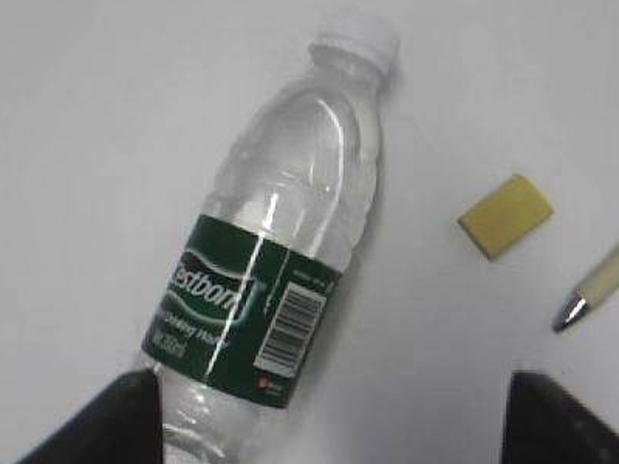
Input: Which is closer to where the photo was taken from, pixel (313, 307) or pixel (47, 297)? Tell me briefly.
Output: Of the two, pixel (313, 307) and pixel (47, 297), the one nearest the camera is pixel (313, 307).
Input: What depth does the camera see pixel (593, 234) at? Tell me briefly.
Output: Relative to the camera, pixel (593, 234) sits at a depth of 31.1 cm.
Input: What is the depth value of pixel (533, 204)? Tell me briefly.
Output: The camera is separated from pixel (533, 204) by 30.3 cm.
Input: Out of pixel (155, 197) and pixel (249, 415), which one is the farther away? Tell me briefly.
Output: Measured from the camera, the farther of pixel (155, 197) and pixel (249, 415) is pixel (155, 197).
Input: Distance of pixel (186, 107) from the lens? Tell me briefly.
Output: Looking through the camera, pixel (186, 107) is about 32.8 cm away.
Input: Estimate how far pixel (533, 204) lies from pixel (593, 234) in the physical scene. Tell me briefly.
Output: In the real scene, pixel (593, 234) and pixel (533, 204) are separated by 3.0 cm, point to point.
